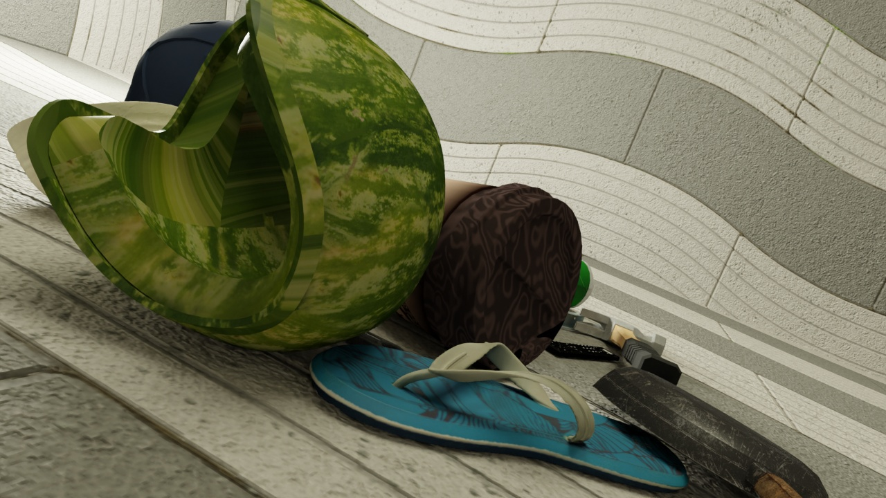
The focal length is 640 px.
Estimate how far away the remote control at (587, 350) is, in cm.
79.1
